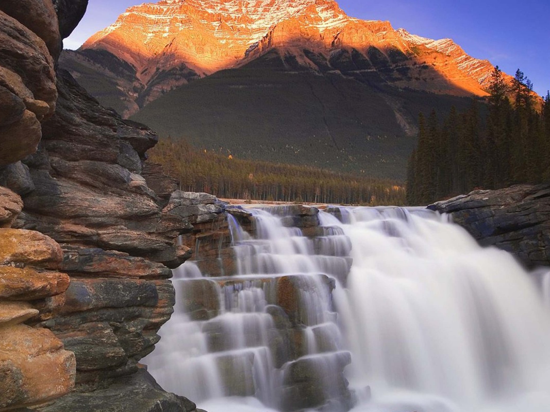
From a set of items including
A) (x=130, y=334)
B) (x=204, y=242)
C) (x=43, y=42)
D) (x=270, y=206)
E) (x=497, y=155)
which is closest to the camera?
(x=43, y=42)

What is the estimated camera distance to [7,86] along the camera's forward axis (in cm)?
961

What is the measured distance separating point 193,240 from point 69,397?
43.0 feet

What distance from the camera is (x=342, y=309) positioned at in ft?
74.3

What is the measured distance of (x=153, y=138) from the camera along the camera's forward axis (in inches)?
727

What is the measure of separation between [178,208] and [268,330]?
28.1 ft

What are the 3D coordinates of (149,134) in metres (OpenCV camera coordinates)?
(-4.95, -2.82, 18.30)

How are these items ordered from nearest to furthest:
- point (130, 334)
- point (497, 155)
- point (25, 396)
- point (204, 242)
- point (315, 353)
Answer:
point (25, 396) → point (130, 334) → point (315, 353) → point (204, 242) → point (497, 155)

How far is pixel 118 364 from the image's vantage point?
1223 cm

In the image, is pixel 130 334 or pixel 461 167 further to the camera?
pixel 461 167

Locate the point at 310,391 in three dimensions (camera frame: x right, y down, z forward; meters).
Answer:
(1.39, 7.28, 18.26)

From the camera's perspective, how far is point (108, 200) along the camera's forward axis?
48.7 feet

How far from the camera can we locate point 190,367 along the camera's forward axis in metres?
17.0

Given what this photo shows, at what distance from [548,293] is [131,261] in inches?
1026

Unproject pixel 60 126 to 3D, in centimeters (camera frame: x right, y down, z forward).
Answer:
(-690, -255, 1481)

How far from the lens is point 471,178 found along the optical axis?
58468mm

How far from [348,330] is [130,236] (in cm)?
1212

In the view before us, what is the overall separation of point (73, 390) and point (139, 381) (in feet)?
6.52

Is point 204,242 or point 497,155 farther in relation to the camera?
point 497,155

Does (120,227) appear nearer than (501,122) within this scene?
Yes

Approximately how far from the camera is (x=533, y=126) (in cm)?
5257

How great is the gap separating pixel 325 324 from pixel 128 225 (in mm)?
9985

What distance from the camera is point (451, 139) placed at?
69436mm
